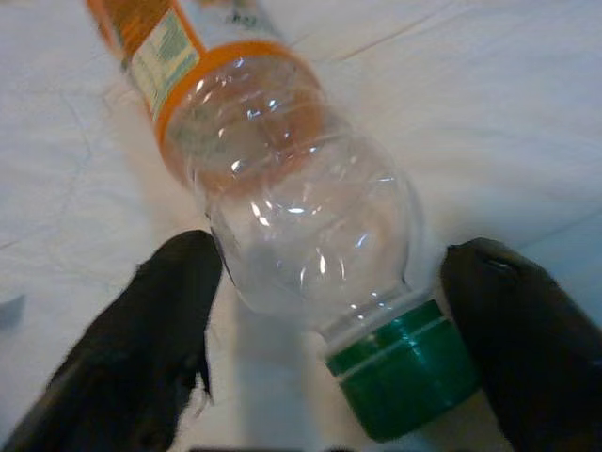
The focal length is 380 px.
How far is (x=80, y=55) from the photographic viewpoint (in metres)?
0.170

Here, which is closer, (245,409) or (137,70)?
(245,409)

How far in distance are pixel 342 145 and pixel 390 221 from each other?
24mm

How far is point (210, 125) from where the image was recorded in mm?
108

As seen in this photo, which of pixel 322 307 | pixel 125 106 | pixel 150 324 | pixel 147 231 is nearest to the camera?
pixel 150 324

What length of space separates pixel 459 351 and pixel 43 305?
128mm

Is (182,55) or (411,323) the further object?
(182,55)

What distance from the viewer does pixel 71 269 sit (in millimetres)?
130

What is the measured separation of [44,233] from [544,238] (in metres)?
0.161

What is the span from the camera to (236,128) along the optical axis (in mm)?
106

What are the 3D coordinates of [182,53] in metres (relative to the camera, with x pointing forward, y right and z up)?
(0.110, -0.035, 0.049)

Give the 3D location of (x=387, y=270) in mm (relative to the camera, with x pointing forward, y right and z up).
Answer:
(91, 20, -11)

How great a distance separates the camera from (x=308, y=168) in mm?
100

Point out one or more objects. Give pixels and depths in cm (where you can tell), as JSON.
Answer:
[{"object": "clear plastic bottle", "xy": [282, 236]}, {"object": "green cap", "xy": [403, 377], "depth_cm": 8.0}]

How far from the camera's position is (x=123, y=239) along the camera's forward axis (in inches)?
5.00

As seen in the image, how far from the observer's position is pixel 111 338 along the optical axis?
0.202ft

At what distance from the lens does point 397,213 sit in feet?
0.316

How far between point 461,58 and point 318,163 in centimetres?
5.4
